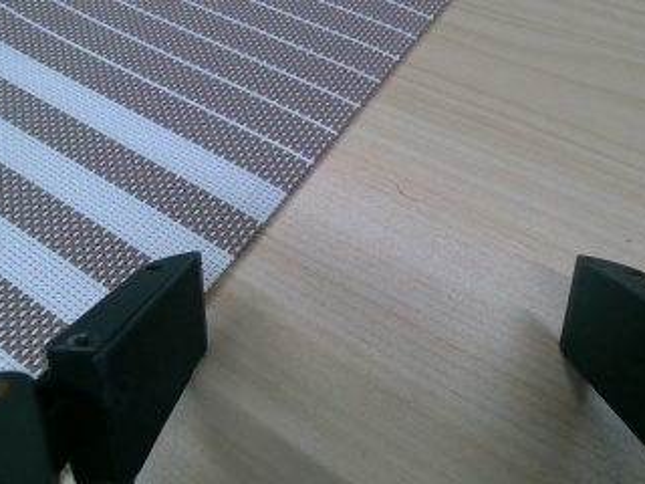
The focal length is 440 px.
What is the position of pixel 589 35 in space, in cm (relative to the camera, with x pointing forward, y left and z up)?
(15.5, -9.8, 7.6)

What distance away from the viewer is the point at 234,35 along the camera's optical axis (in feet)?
0.519

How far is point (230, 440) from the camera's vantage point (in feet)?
0.316

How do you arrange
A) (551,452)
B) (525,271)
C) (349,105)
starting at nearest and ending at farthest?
1. (551,452)
2. (525,271)
3. (349,105)

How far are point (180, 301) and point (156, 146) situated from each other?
7.4 cm

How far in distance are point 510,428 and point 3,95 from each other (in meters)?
0.180

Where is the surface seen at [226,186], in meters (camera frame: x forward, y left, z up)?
(0.128, 0.028, 0.016)

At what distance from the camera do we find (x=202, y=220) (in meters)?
0.122

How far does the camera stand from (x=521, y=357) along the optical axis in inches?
4.04

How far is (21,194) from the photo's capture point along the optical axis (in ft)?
0.420

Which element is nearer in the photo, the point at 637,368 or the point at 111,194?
the point at 637,368

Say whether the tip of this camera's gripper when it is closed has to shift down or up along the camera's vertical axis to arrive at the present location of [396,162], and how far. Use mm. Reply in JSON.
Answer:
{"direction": "up", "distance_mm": 32}

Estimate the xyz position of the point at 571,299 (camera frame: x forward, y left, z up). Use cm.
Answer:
(8.6, -5.0, -1.2)

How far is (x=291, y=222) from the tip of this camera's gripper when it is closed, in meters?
0.028

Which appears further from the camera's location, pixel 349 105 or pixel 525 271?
pixel 349 105

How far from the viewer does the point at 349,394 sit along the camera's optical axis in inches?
3.94

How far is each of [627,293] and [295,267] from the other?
7.3 cm

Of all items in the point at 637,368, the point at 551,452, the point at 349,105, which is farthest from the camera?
the point at 349,105

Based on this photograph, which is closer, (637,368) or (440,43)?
(637,368)

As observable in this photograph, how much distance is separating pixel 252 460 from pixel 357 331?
0.121 ft

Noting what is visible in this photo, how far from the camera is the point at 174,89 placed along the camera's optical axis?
0.480 ft

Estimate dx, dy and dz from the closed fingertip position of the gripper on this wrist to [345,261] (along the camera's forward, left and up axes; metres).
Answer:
(0.004, 0.007, 0.003)

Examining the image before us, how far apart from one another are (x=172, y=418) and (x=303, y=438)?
3.0 cm

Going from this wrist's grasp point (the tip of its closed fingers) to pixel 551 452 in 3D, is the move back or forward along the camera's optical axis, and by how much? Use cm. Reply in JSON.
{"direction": "back", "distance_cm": 1.9}

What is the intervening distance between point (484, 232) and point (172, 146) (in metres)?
0.096

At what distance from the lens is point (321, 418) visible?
0.098 metres

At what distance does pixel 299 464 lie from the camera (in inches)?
3.69
